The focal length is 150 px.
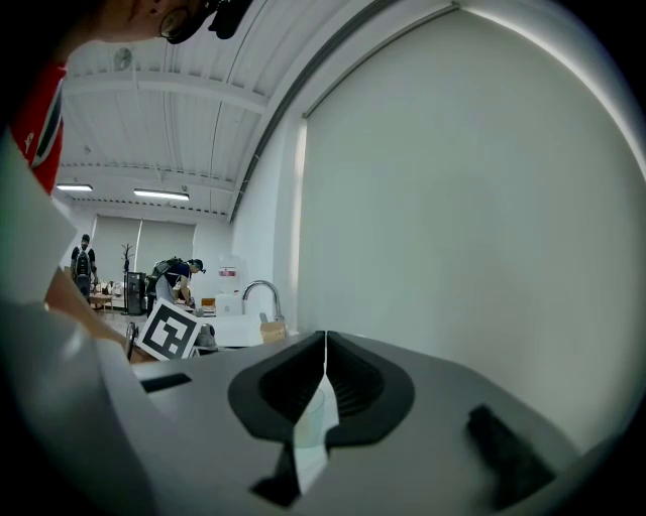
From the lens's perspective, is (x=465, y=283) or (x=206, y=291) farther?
(x=206, y=291)

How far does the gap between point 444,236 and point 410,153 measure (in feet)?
1.049

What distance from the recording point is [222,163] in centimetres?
202.8

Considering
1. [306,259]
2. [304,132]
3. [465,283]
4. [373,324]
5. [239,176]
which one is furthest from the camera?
[239,176]

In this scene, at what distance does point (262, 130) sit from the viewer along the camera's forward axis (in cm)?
136.9

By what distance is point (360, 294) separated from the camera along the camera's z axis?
0.565 metres

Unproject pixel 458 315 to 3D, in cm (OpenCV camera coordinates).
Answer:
(34.9, 15.4, 30.6)

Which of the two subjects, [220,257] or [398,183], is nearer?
[398,183]

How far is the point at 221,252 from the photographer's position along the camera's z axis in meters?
3.880

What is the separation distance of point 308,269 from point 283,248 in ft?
0.706

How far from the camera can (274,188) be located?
1.003 metres

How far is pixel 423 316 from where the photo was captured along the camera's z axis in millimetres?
380

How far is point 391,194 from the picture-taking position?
1.626 feet

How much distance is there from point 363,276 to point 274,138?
5.518ft

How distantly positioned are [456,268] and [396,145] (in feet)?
1.608

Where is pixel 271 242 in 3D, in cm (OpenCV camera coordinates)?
(-34.2, -9.4, 93.4)

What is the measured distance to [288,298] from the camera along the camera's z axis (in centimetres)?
90.9

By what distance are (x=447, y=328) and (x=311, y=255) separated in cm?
69.3

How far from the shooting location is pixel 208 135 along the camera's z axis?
1419 mm

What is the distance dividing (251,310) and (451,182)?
1634 millimetres

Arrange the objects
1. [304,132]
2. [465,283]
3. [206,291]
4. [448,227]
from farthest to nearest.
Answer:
1. [206,291]
2. [304,132]
3. [448,227]
4. [465,283]

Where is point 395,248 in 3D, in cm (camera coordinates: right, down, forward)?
(23.2, -2.9, 47.5)
